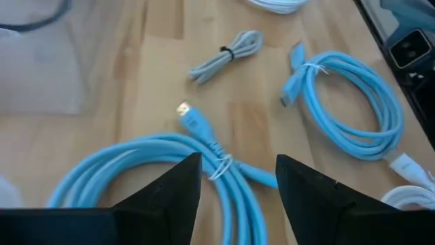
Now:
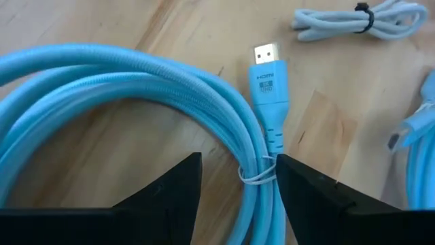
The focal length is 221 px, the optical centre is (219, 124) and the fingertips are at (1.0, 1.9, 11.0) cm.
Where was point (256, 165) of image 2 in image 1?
[212, 166]
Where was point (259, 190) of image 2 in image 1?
[223, 179]
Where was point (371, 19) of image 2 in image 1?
[231, 52]
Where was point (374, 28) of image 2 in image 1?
[237, 54]
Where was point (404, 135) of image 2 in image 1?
[285, 96]
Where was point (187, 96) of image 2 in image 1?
[157, 152]
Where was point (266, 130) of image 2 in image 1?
[208, 145]
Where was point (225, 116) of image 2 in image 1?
[183, 151]
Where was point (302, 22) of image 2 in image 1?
[194, 74]
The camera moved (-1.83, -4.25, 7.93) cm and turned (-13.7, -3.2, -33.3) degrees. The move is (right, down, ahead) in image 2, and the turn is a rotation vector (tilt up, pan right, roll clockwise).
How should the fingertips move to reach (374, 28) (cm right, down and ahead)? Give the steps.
Same point in image 1: (237, 54)
Lens distortion: small
With the camera's turn undone = (237, 54) rotated by (13.7, 3.2, 33.3) degrees = (307, 21)
Disparity in x = 307 - 374 = -67 px
Pixels from centre = 307 - 219 = 88 px
Depth = (focal length * move right - pixels from centre * move ahead) / disparity = (221 * (-1.83) - 88 * 7.93) / (-67) = (-404.43 - 697.84) / (-67) = -1102.27 / (-67) = 16.5 cm
Right of the camera ≈ 11.8 cm
Down from the camera ≈ -7.3 cm
Offset = (right, down, depth) - fingertips = (11.8, -7.3, 16.5) - (1.0, 1.9, 11.0) = (10.8, -9.2, 5.5) cm
Between the fingers? no
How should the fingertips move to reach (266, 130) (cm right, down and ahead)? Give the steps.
Same point in image 1: (208, 145)
Lens distortion: small
With the camera's turn undone = (208, 145) rotated by (13.7, 3.2, 33.3) degrees = (225, 89)
Disparity in x = 225 - 266 = -41 px
Pixels from centre = 225 - 219 = 6 px
Depth = (focal length * move right - pixels from centre * move ahead) / disparity = (221 * (-1.83) - 6 * 7.93) / (-41) = (-404.43 - 47.58) / (-41) = -452.01 / (-41) = 11.0 cm
Right of the camera = (x - centre x) * depth / focal length = (266 - 219) * 11.0 / 221 = 2.3 cm
Down from the camera = (y - centre y) * depth / focal length = (130 - 124) * 11.0 / 221 = 0.3 cm
Offset = (right, down, depth) - fingertips = (2.3, 0.3, 11.0) - (1.0, 1.9, 11.0) = (1.3, -1.6, 0.0) cm
Between the fingers? maybe
